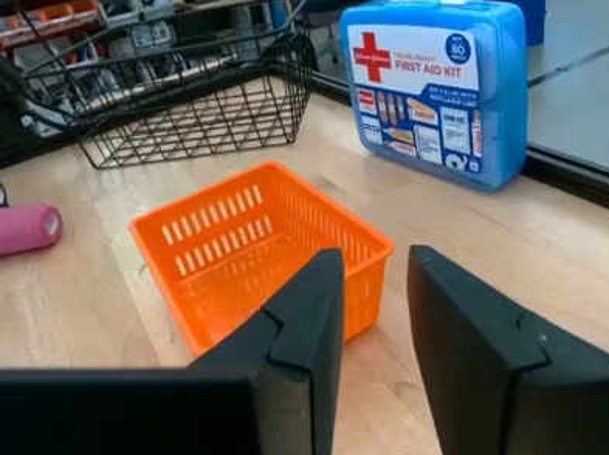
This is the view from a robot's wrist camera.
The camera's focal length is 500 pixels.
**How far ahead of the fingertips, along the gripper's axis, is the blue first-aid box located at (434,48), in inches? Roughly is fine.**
10 in.

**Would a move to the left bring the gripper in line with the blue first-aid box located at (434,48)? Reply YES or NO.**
NO.

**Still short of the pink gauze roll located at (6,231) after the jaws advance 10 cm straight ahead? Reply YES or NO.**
YES.

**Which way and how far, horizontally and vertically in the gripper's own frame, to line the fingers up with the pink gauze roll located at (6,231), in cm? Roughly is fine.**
28 cm left, 13 cm down.

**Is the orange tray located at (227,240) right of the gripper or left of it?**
Left.

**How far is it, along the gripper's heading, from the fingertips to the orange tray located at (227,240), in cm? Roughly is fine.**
23 cm.

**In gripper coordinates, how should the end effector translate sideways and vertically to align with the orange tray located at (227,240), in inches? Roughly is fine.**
3 in left, 4 in down.

